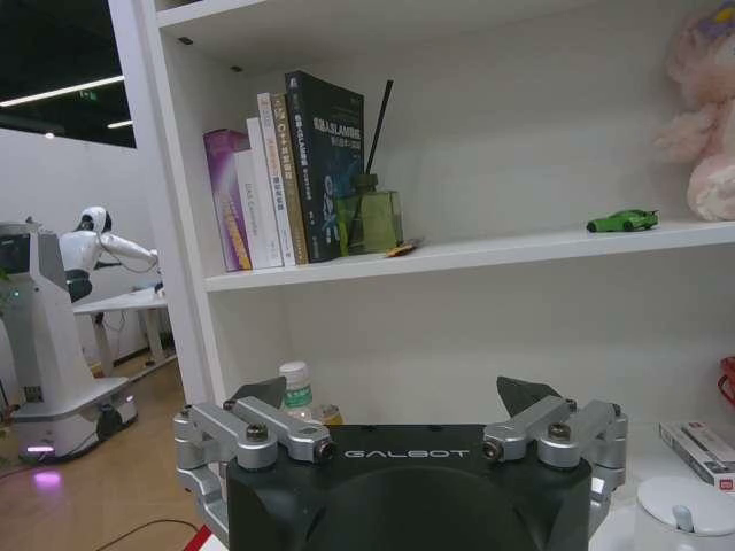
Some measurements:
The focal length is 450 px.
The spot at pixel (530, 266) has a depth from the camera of 0.753 m.
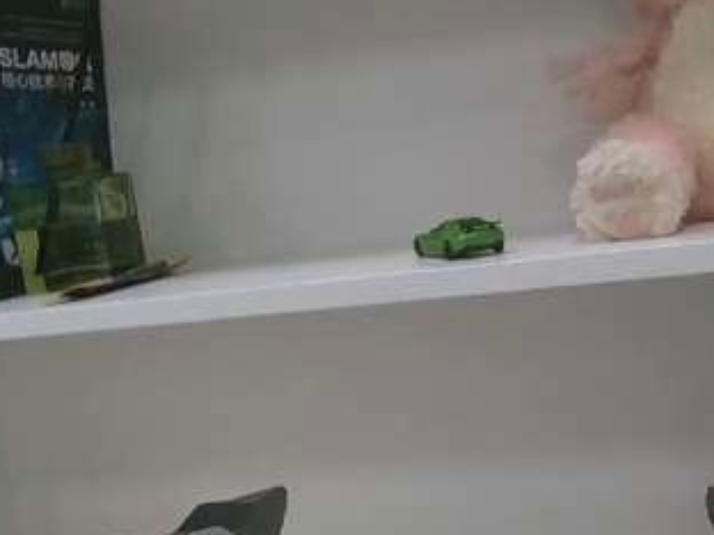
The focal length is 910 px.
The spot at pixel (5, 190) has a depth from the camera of 0.761 m.
